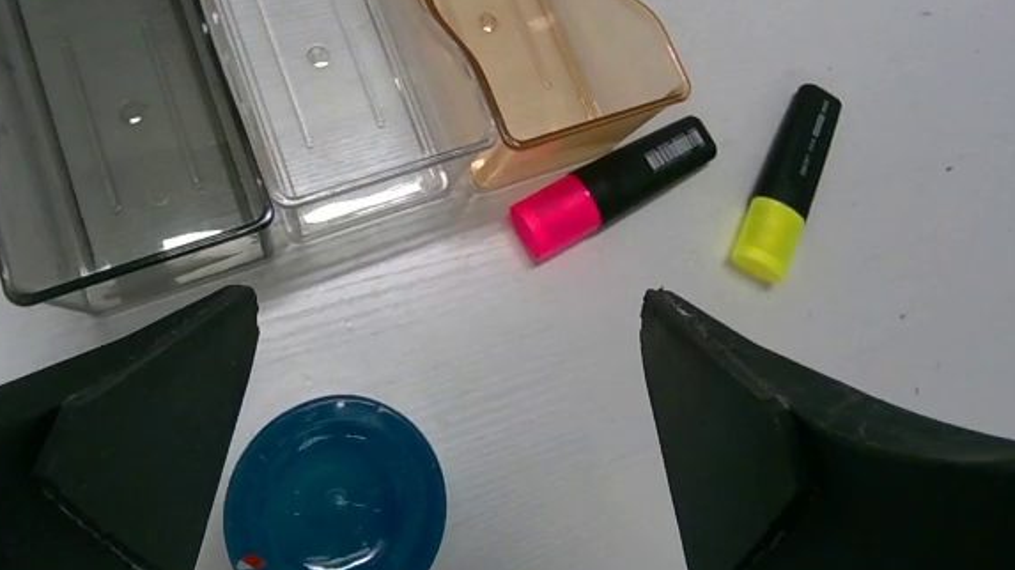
Question: Estimate the yellow-capped highlighter seen at 773,227's real width, not how big it looks in the image. (in inches) Roughly is fine. Just the number.
Answer: 1

Question: Can you tell how far the yellow-capped highlighter seen at 773,227 is from the camera? (in inches) Roughly is fine. Just the number.
Answer: 12

